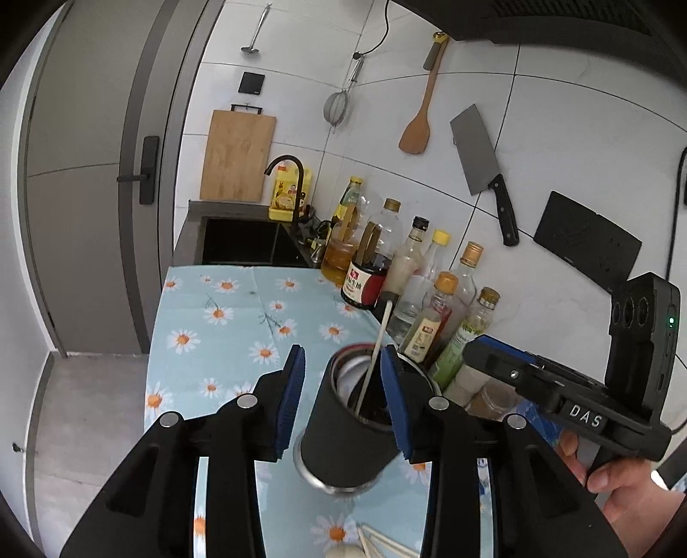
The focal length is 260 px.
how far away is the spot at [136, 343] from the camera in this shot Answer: about 1.110 m
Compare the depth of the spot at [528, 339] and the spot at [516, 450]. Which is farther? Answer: the spot at [528, 339]
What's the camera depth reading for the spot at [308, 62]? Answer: about 0.761 m
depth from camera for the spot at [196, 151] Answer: about 0.802 m
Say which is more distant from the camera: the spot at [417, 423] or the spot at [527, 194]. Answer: the spot at [527, 194]
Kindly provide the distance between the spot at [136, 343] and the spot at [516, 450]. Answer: about 1.622 m
